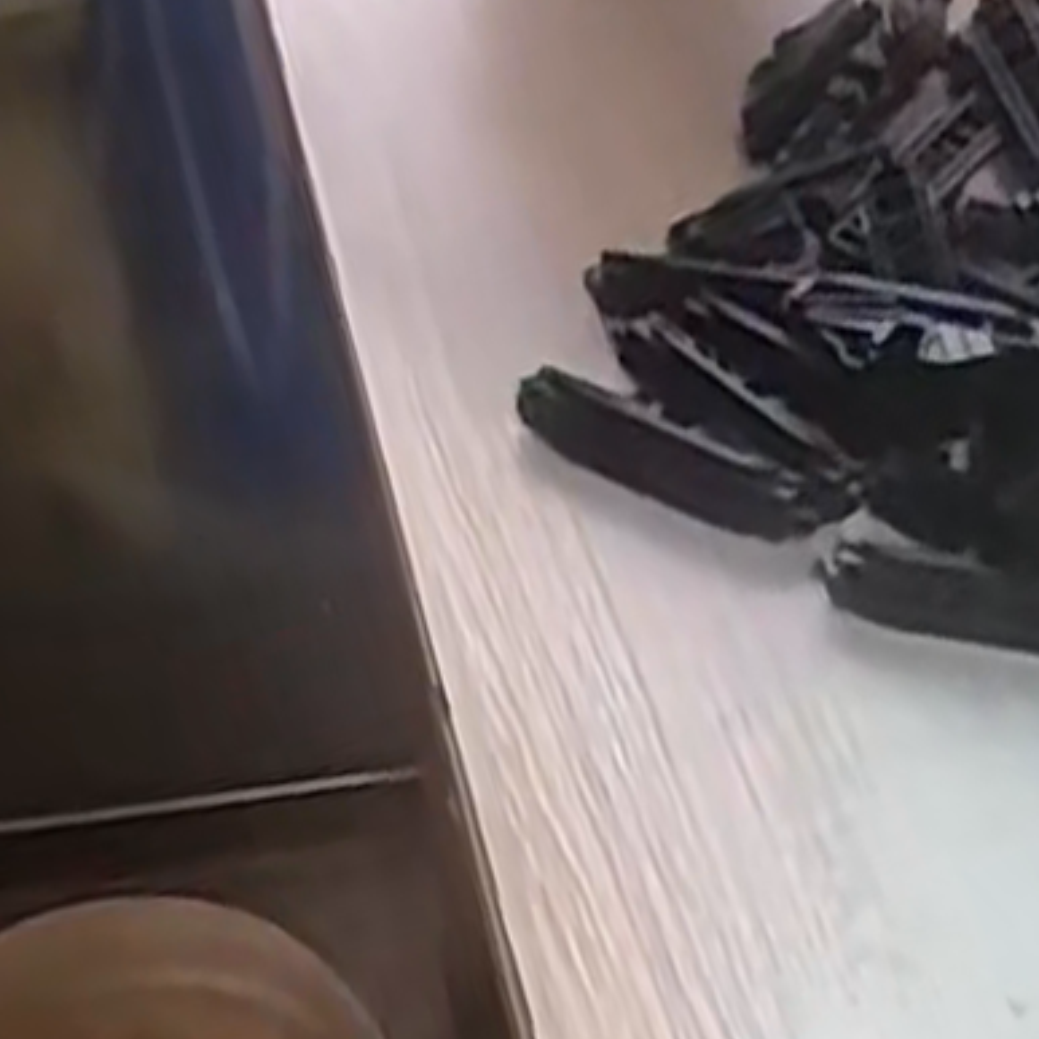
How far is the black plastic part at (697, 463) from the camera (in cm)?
48.7
